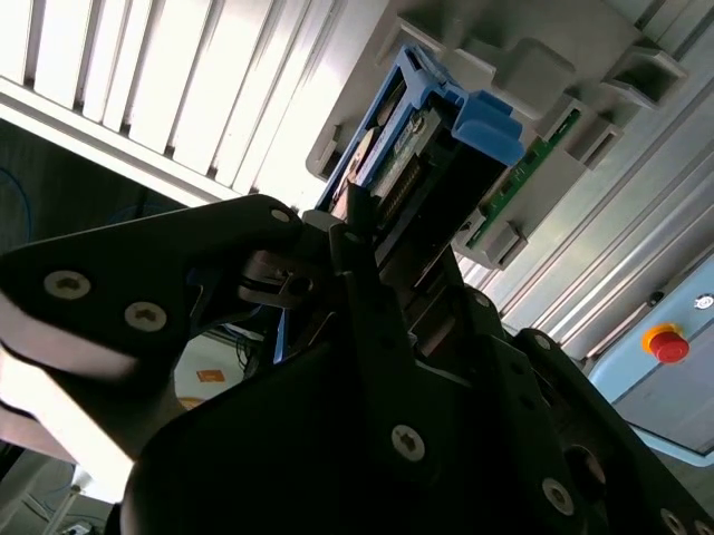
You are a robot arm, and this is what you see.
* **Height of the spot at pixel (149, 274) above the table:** 30.7 centimetres
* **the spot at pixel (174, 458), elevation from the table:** 33.7 centimetres
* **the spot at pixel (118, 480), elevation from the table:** 33.4 centimetres
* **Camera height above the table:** 37.0 centimetres
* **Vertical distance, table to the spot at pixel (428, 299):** 25.8 centimetres
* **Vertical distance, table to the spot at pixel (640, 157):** 0.0 centimetres
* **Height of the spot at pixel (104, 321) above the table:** 32.1 centimetres
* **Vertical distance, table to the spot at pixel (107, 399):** 32.6 centimetres
